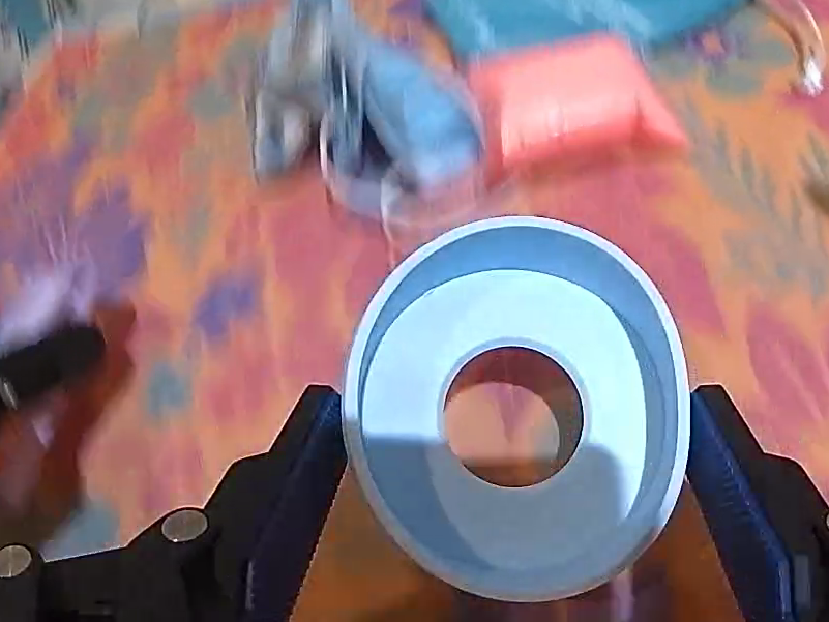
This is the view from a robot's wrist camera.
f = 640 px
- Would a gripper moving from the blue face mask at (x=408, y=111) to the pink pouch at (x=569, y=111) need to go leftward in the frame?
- No
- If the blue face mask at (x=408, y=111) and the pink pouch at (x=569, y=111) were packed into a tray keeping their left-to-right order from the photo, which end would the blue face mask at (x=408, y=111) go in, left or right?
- Left
